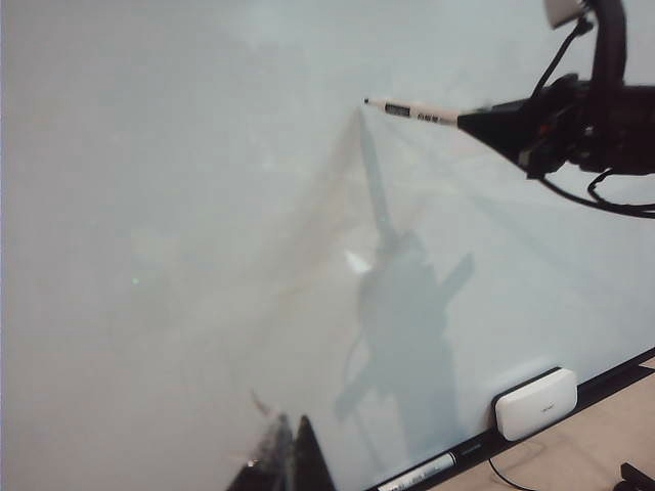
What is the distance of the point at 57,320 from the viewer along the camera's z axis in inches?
15.94

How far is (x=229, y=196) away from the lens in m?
0.438

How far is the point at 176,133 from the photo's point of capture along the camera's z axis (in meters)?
0.409

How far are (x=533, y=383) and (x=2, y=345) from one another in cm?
60.1

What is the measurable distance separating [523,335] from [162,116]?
50.8 centimetres

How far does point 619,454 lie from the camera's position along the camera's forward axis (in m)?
1.370

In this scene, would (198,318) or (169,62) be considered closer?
(169,62)

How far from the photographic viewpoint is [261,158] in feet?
1.448

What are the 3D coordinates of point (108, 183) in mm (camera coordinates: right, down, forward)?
(-193, -54, 397)

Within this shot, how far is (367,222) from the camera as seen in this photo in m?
0.498

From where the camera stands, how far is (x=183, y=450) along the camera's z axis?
0.474 m

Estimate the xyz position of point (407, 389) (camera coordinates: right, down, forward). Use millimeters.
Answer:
(87, 173, 565)

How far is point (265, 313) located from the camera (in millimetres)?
476

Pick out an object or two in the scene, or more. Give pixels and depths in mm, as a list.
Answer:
- whiteboard [155,205]: 415 mm

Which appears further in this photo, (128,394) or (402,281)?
(402,281)

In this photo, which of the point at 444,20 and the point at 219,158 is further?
the point at 444,20

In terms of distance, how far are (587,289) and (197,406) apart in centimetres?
53.1

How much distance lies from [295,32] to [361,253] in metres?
0.227
